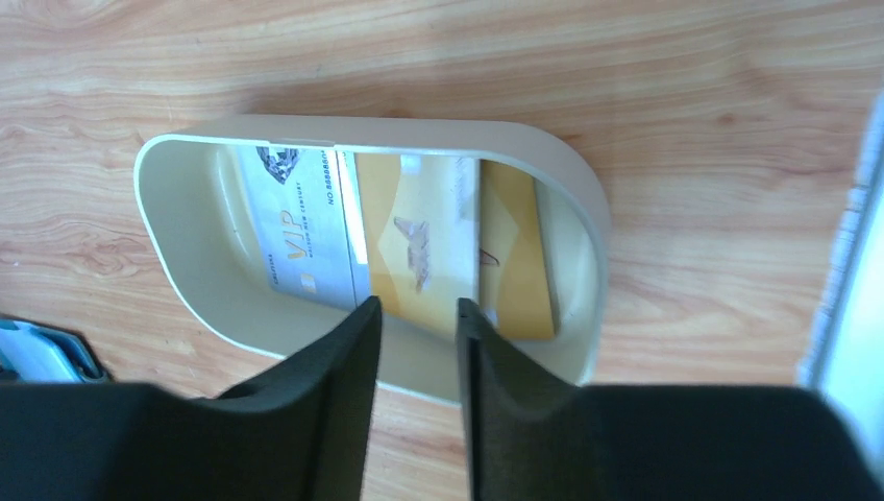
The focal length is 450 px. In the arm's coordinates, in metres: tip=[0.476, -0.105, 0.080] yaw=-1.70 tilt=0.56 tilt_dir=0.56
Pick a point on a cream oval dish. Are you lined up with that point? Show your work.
Cream oval dish: pixel (198, 261)
Going straight down, the gripper lands at: (452, 265)
Error right in the image ≈ -0.125 m
Error up in the image ≈ -0.016 m
Image right, in the arm's axes = (cos(yaw), sin(yaw)) = (cos(-1.70), sin(-1.70)) = (-0.129, -0.992)
Image up, in the arm's axes = (-sin(yaw), cos(yaw)) = (0.992, -0.129)
Move = error right · image right + error up · image up = -0.125 · (-0.129, -0.992) + (-0.016) · (0.992, -0.129) = (0.000, 0.126) m
Goal = tip + move = (0.476, -0.105) + (0.000, 0.126) = (0.476, 0.021) m
Length of the move = √(0.000² + 0.126²) = 0.126 m
Lined up (within 0.02 m)? 0.126 ≥ 0.02, so no
